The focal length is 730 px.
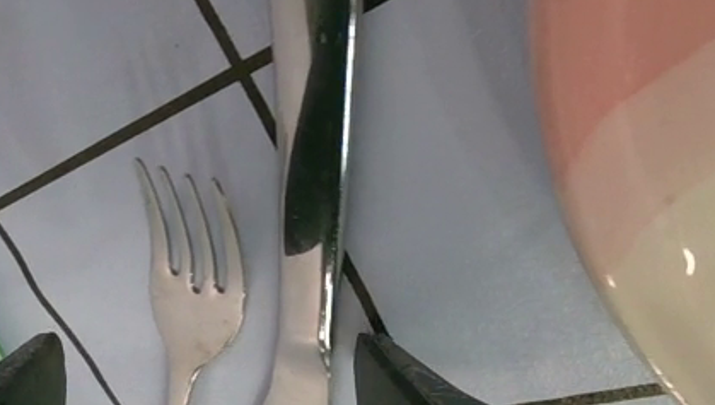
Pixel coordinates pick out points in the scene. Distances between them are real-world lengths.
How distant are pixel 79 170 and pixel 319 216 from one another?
5.6 centimetres

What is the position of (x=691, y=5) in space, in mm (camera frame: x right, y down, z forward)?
(41, -24, 104)

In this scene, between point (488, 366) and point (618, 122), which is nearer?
point (618, 122)

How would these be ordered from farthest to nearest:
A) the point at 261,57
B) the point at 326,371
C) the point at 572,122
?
1. the point at 326,371
2. the point at 261,57
3. the point at 572,122

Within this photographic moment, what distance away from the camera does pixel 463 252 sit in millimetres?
137

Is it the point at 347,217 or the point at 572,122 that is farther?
the point at 347,217

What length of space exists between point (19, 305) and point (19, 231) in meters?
0.02

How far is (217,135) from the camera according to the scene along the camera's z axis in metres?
0.14

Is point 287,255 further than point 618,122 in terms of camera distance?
Yes

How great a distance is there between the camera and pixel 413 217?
5.39 inches

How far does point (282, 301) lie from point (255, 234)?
1.6cm

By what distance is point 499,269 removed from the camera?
0.448ft

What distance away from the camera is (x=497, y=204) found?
0.13 meters

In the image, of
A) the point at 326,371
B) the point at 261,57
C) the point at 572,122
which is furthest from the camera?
the point at 326,371

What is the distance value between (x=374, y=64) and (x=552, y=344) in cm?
6.0

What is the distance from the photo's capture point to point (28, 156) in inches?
6.20

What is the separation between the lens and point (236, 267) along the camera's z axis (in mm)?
153

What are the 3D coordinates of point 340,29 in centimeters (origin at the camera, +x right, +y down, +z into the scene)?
(-0.3, -2.8, 12.4)

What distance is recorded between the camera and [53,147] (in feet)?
0.50

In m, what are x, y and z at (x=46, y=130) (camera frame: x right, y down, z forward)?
(-0.068, -0.016, 0.152)

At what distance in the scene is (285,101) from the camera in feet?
0.43

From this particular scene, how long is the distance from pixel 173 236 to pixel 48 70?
4.3cm

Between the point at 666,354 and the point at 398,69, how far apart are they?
0.06 metres
